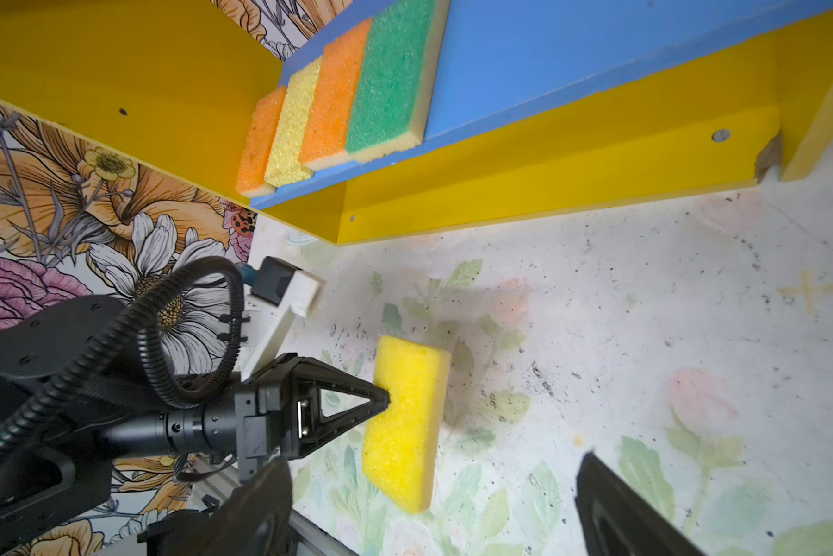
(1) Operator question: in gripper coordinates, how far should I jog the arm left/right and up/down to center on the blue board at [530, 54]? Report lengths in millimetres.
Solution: 59 mm right and 123 mm up.
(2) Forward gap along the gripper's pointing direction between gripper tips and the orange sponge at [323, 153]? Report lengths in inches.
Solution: ~9 in.
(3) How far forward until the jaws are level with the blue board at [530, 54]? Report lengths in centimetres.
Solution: ~16 cm.
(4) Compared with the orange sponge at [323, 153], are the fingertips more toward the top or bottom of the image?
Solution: Bottom.
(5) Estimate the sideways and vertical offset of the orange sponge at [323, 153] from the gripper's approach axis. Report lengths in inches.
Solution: 4 in left and 3 in up.
